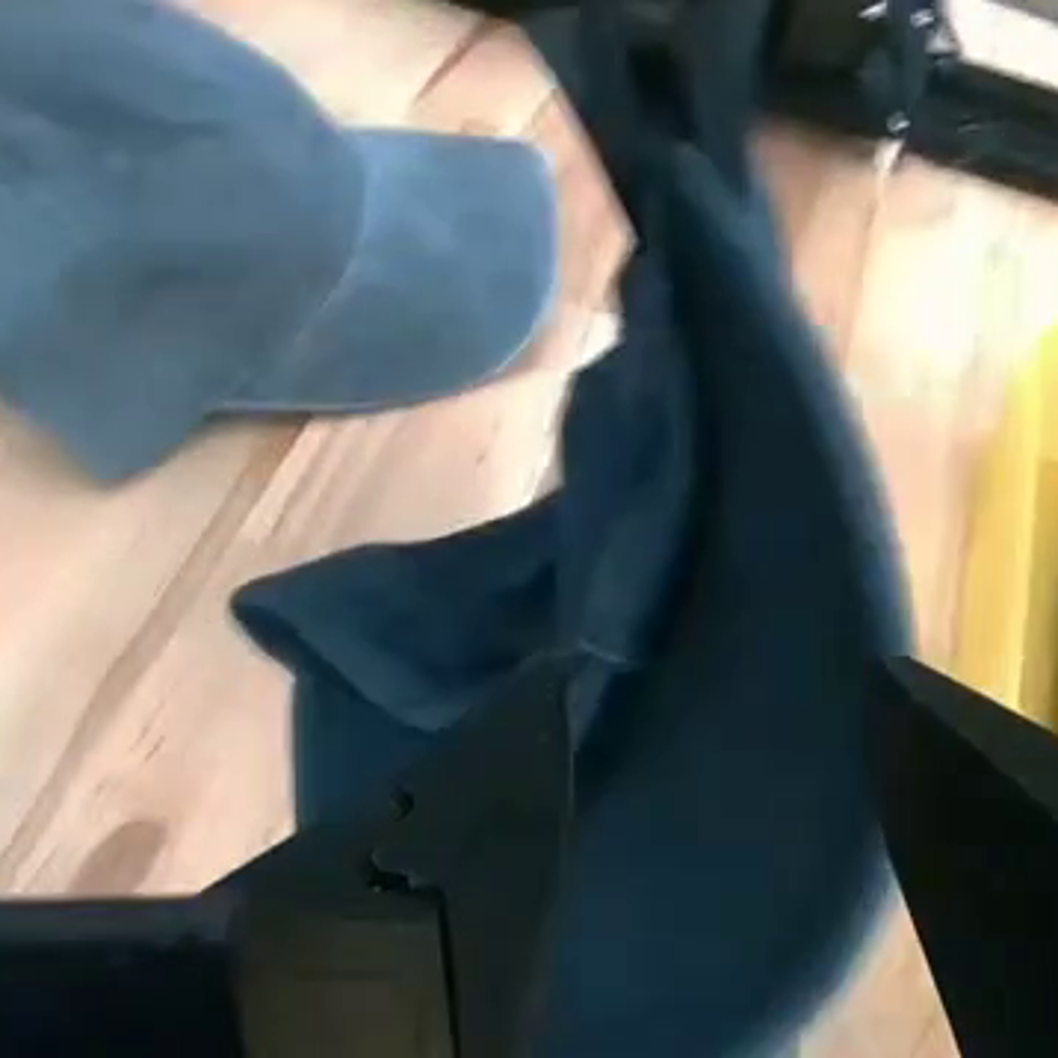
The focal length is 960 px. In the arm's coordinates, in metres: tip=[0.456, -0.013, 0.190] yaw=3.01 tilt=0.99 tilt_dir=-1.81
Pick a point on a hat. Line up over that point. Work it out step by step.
Hat: at (208, 255)
Going straight down, the gripper lands at: (571, 1001)
Error right in the image ≈ -0.139 m
Error up in the image ≈ 0.215 m
Image right, in the arm's axes = (cos(yaw), sin(yaw)) = (cos(3.01), sin(3.01)) = (-0.991, 0.131)
Image up, in the arm's axes = (-sin(yaw), cos(yaw)) = (-0.131, -0.991)
Move = error right * image right + error up * image up = -0.139 * (-0.991, 0.131) + 0.215 * (-0.131, -0.991) = (0.110, -0.231) m
New position = tip + move = (0.456, -0.013) + (0.110, -0.231) = (0.566, -0.244) m
Length of the move = sqrt(0.110^2 + (-0.231)^2) = 0.256 m
Already lined up (within 0.02 m)? 0.256 >= 0.02, so no
